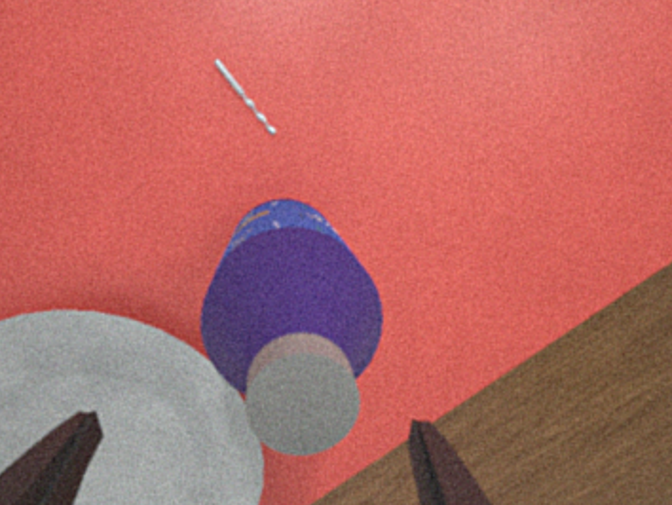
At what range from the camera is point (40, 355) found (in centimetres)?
27.8

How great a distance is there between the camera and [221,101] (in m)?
0.27

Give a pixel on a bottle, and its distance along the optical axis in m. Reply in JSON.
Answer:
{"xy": [283, 300], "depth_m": 0.140}

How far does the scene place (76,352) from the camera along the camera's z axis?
281mm

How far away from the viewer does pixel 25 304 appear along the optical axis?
0.28 meters

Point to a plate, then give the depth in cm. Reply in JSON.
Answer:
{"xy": [147, 462], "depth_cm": 31.1}

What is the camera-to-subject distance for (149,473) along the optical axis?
1.027ft

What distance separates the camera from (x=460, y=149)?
11.80 inches

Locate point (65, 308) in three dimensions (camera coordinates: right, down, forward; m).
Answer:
(-0.177, 0.038, 0.285)

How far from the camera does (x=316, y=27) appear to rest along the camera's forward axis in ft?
0.90

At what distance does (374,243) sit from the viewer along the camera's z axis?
1.000 ft

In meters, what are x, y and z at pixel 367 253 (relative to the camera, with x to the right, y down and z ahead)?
(0.019, 0.002, 0.306)
